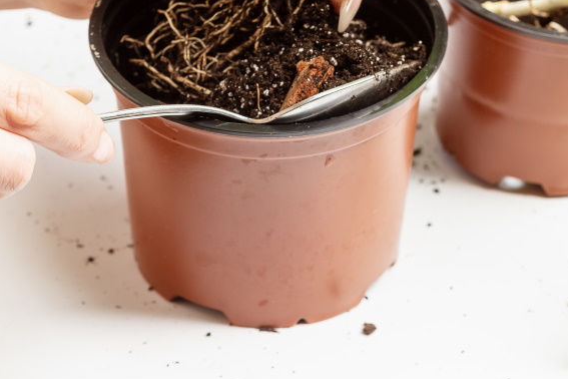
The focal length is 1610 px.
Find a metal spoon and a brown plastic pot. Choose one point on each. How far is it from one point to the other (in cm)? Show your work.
Metal spoon: pixel (295, 112), depth ~ 64.3 cm
Brown plastic pot: pixel (266, 175), depth ~ 65.4 cm
Difference across the image ~ 2.9 cm
Depth difference = 65.4 - 64.3 = 1.1 cm
Distance = sqrt(difference across the image**2 + depth difference**2) = sqrt(2.9**2 + 1.1**2) = 3.1 cm
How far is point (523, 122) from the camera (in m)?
0.769
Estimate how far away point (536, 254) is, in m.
0.762
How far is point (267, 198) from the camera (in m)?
0.662
